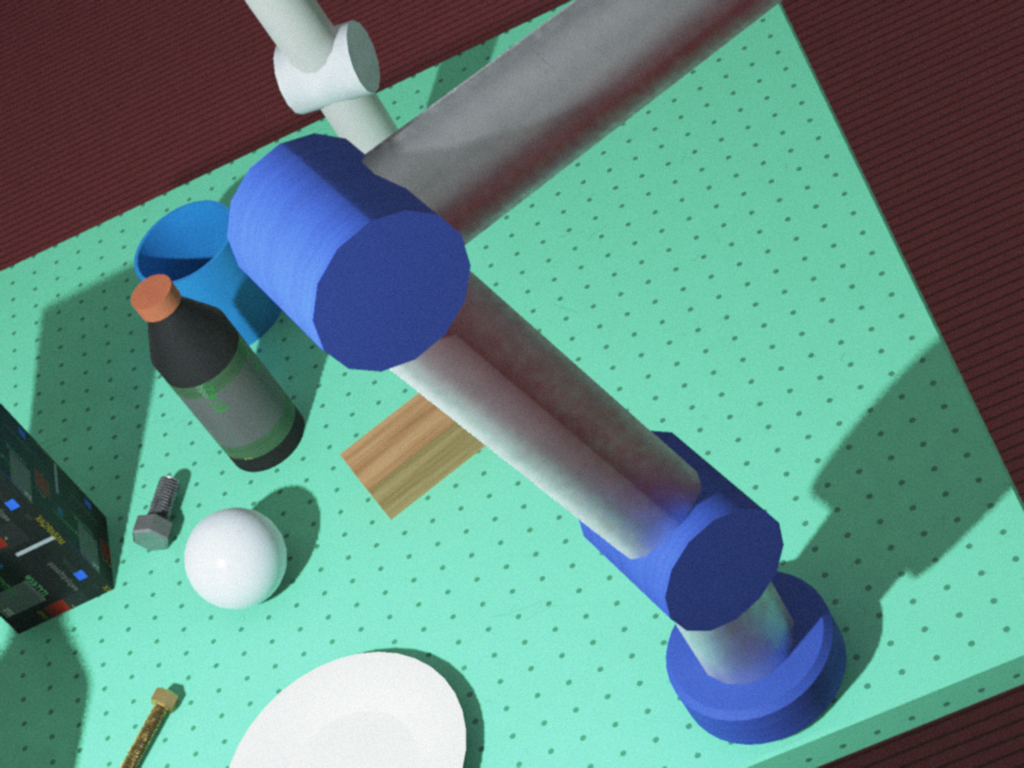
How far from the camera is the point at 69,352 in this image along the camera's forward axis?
166.2cm

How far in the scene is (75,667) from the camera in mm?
1444

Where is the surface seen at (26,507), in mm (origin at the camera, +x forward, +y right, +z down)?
(1404, -320, 81)

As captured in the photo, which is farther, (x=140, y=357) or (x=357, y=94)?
(x=140, y=357)

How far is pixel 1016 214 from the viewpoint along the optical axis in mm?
2201

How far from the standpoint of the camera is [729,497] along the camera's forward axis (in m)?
1.081

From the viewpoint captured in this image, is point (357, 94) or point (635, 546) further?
point (357, 94)

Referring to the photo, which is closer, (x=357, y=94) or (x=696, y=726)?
(x=696, y=726)

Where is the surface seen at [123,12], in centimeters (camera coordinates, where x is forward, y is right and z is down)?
(314.9, -57.4, -54.9)

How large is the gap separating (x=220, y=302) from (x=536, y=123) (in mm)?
664

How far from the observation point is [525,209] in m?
1.551

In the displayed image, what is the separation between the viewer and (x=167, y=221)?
5.194 ft

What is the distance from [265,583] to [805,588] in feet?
1.216

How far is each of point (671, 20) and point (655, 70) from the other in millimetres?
23

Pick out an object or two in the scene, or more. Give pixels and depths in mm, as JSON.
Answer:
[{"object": "bolt", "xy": [150, 725], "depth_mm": 1368}]

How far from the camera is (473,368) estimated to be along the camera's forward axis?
946 millimetres

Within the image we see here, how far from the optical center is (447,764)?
1252 millimetres

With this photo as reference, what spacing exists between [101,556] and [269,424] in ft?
0.494
